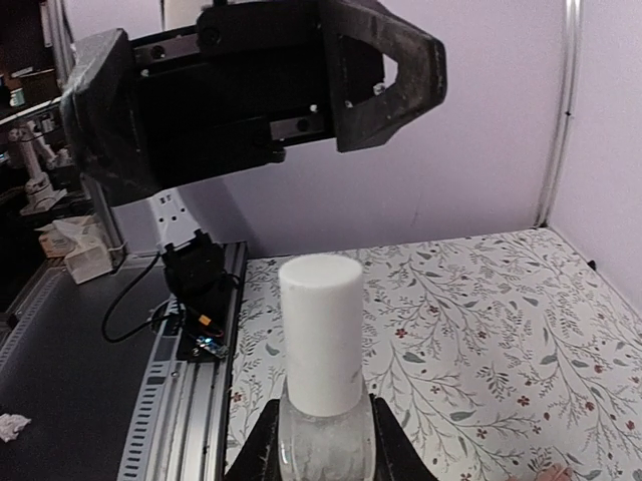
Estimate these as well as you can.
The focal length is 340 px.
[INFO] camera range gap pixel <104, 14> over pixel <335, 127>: 302 millimeters
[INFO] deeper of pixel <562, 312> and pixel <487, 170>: Pixel <487, 170>
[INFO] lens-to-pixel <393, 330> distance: 493 millimeters
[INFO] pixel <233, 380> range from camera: 428 millimeters
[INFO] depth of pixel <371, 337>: 484 millimeters
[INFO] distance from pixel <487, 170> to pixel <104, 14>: 835 millimeters
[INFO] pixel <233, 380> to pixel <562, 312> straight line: 538 millimeters
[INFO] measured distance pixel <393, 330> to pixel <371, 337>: 37 millimeters
